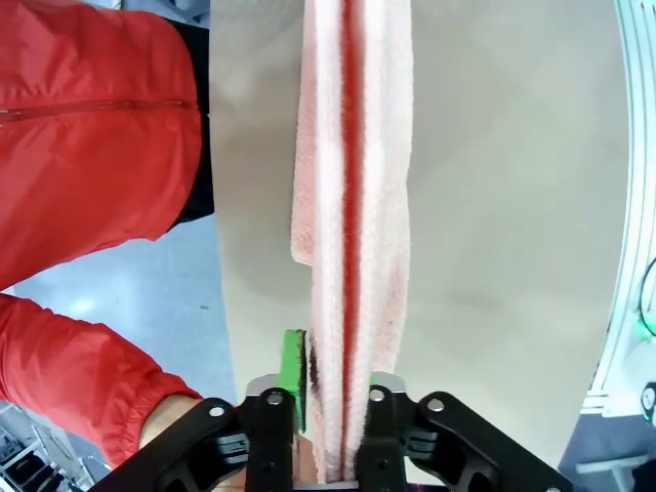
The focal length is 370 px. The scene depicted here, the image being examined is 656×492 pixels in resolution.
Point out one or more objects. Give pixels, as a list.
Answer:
- towel [354, 154]

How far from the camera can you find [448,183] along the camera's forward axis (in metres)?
0.451

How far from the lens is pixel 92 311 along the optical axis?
1980 mm

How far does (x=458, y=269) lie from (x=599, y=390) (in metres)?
0.479

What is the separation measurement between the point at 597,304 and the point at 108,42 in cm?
74.2

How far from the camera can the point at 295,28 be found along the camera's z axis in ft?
1.477

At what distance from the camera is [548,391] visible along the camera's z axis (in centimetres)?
47.7

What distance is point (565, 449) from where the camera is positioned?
488 millimetres

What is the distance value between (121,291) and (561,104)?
6.911 ft

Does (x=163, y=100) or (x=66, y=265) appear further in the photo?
(x=66, y=265)

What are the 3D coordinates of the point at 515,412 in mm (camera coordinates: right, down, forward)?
(297, 255, 500)

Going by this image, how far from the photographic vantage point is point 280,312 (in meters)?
0.564

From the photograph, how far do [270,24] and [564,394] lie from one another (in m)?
0.710

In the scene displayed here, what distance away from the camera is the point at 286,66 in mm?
468

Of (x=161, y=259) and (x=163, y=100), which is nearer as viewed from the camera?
(x=163, y=100)

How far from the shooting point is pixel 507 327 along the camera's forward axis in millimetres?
473

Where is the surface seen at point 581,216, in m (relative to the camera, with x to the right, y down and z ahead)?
(0.335, -0.046, 0.410)
